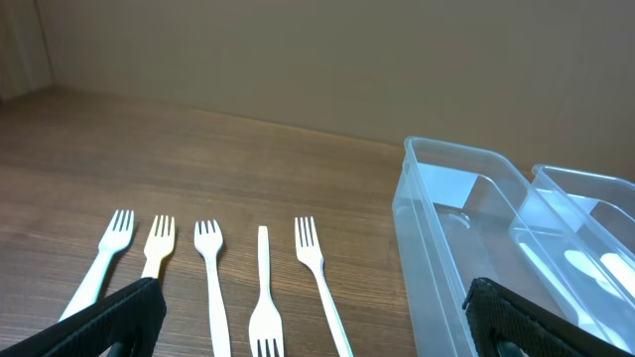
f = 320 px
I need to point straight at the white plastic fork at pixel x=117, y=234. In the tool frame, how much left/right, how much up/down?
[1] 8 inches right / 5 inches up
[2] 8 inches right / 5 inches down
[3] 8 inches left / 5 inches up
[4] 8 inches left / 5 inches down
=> [4] 8 inches left / 5 inches down
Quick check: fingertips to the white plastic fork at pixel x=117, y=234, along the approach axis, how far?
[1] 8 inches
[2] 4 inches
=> [1] 8 inches
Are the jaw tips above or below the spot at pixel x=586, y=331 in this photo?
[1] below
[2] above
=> [2] above
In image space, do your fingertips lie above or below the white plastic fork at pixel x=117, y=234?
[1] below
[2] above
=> [1] below
